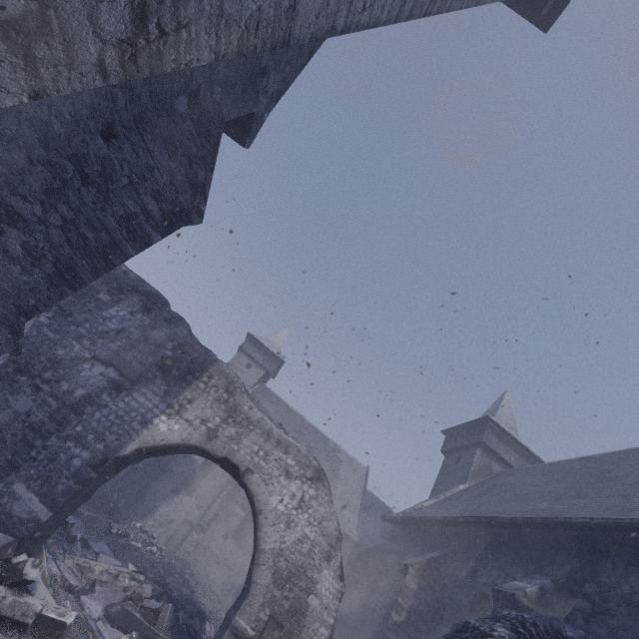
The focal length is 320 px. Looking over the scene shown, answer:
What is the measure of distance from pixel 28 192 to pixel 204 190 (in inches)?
84.2

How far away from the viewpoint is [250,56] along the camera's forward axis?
16.2ft

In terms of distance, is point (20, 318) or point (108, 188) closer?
point (20, 318)

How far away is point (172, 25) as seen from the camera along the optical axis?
1.33 m

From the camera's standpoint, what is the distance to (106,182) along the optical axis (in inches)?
156

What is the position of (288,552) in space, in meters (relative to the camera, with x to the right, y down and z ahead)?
(-0.48, 3.56, 4.88)

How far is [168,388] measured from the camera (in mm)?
5844

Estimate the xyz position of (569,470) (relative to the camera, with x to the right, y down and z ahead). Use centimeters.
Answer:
(1019, 616, 1302)

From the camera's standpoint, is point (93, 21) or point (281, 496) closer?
point (93, 21)

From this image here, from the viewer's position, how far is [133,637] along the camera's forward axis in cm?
547

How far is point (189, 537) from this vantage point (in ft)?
59.2

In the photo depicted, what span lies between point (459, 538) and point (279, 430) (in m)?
9.58

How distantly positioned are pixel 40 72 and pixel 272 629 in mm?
6027

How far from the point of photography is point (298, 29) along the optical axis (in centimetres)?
193

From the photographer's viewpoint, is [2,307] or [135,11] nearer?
[135,11]

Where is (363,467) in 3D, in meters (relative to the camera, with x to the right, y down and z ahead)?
(4.00, 13.36, 28.78)

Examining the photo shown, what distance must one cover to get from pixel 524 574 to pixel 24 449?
37.9ft

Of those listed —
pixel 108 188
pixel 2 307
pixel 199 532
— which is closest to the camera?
pixel 2 307

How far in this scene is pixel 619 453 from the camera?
1273cm

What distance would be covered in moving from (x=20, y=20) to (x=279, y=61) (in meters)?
5.79

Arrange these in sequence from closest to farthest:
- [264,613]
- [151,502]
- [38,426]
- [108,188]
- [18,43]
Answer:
[18,43] → [108,188] → [264,613] → [38,426] → [151,502]

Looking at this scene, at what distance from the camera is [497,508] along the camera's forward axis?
11453 millimetres

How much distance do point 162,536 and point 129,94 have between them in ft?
74.4
